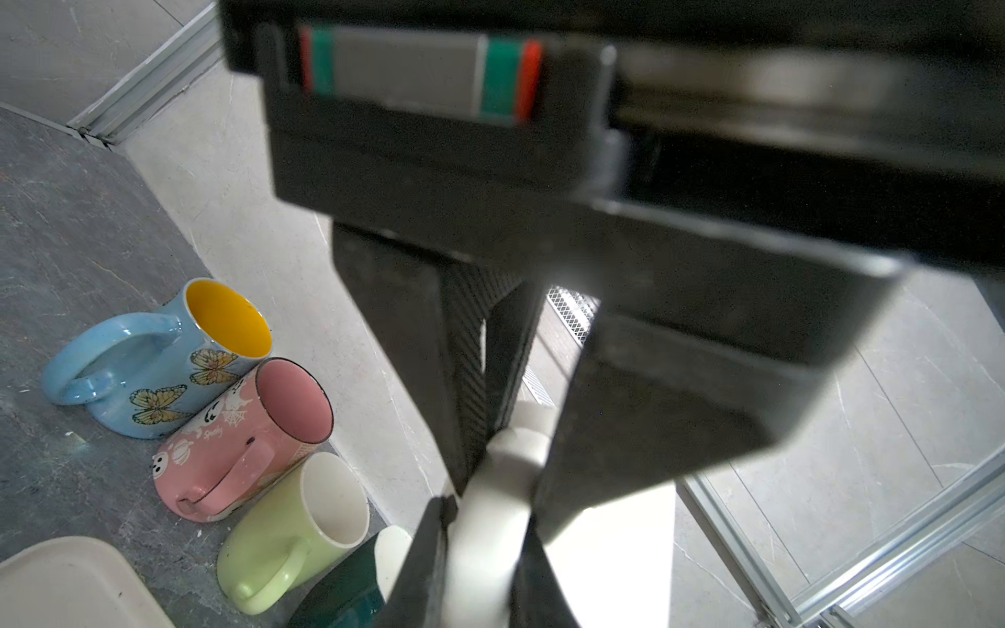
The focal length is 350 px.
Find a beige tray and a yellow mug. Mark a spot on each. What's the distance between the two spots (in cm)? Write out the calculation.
Beige tray: pixel (68, 583), depth: about 21.4 cm
Yellow mug: pixel (305, 524), depth: about 27.1 cm
Offset in the image plane: about 11.6 cm
Depth offset = 27.1 - 21.4 = 5.7 cm
Straight-line distance = sqrt(offset in the image plane^2 + depth offset^2) = sqrt(11.6^2 + 5.7^2) = 12.9 cm
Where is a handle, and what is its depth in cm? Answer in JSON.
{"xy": [68, 389], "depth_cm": 24.9}
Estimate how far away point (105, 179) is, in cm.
44.4
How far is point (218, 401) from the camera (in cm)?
29.2
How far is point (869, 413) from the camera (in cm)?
55.0
